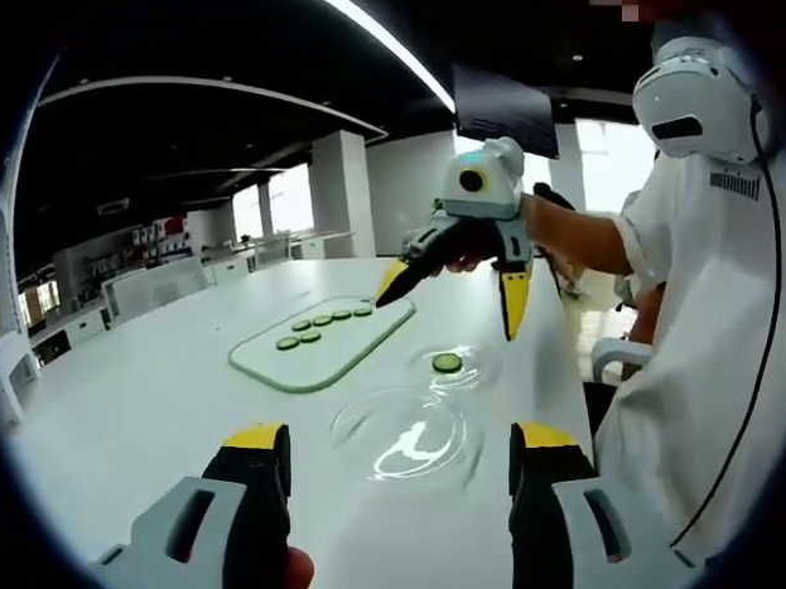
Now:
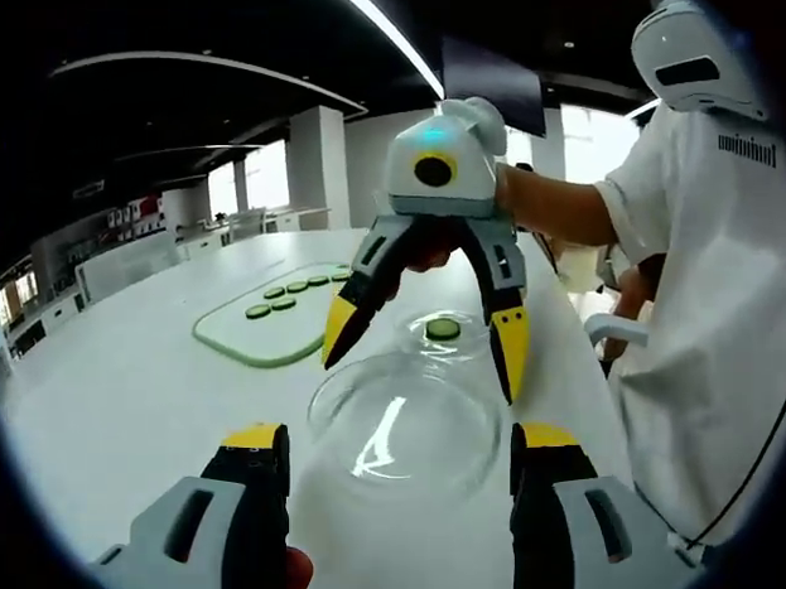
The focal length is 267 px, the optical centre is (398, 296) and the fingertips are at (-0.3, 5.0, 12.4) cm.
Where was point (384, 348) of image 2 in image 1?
[395, 381]
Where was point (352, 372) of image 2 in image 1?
[368, 400]
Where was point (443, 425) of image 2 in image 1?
[445, 448]
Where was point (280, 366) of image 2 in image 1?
[308, 393]
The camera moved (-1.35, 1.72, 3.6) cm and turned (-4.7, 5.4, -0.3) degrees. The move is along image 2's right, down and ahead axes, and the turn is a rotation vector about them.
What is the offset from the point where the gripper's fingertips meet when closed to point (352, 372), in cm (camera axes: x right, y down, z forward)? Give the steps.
Match in image 1: (368, 400)
Lens distortion: small
Without the rotation = (368, 400) rotated by (4.7, -5.4, 0.3) degrees = (343, 377)
Disparity in x = 343 − 352 = -9 px, too small to triangulate
Depth ≈ 20.0 cm
Right of the camera ≈ -3.6 cm
Down from the camera ≈ 5.9 cm
Offset = (right, down, depth) − fingertips = (-3.6, 5.9, 20.0) − (-0.3, 5.0, 12.4) = (-3.3, 0.9, 7.6) cm
Between the fingers? no
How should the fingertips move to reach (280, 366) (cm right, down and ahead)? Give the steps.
Match in image 1: (308, 393)
Lens distortion: small
Without the rotation = (308, 393) rotated by (4.7, -5.4, 0.3) degrees = (281, 371)
Disparity in y = 371 − 366 = 5 px, too small to triangulate
Depth ≈ 20.7 cm
Right of the camera ≈ -10.1 cm
Down from the camera ≈ 6.0 cm
Offset = (right, down, depth) − fingertips = (-10.1, 6.0, 20.7) − (-0.3, 5.0, 12.4) = (-9.8, 1.0, 8.3) cm
Between the fingers? no
